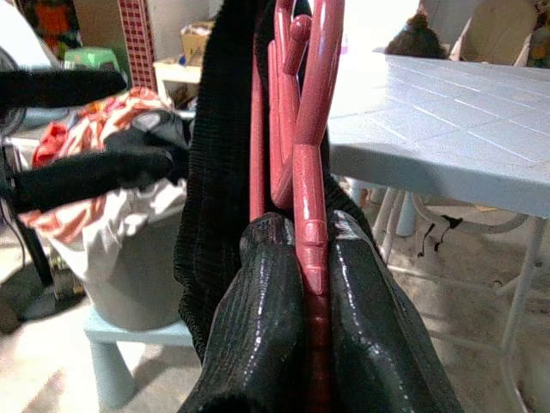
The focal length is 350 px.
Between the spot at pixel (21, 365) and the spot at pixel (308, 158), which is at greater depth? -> Looks like the spot at pixel (21, 365).
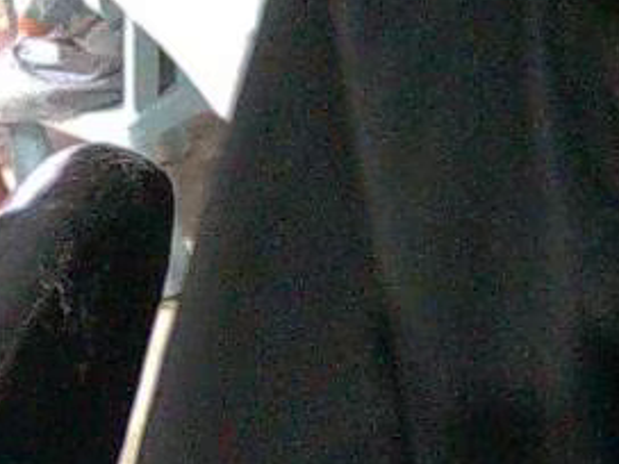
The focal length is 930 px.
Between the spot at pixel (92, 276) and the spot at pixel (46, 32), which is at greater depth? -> Looks like the spot at pixel (46, 32).
